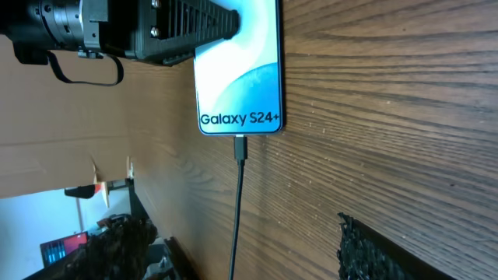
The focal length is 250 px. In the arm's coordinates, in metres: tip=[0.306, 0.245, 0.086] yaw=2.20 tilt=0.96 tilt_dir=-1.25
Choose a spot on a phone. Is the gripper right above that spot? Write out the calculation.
Phone: at (237, 62)
Spot straight below the gripper: (378, 180)
Gap right in the image: about -0.115 m
Gap up in the image: about 0.077 m
Image right, in the arm's axes = (cos(yaw), sin(yaw)) = (cos(2.20), sin(2.20)) = (-0.589, 0.808)
Image up, in the arm's axes = (-sin(yaw), cos(yaw)) = (-0.808, -0.589)
Move = gap right * image right + gap up * image up = -0.115 * (-0.589, 0.808) + 0.077 * (-0.808, -0.589) = (0.006, -0.138) m
New position = tip + move = (0.306, 0.245) + (0.006, -0.138) = (0.312, 0.107) m
Distance to move = sqrt(0.006^2 + (-0.138)^2) = 0.138 m
Lined up (within 0.02 m)? 0.138 >= 0.02, so no
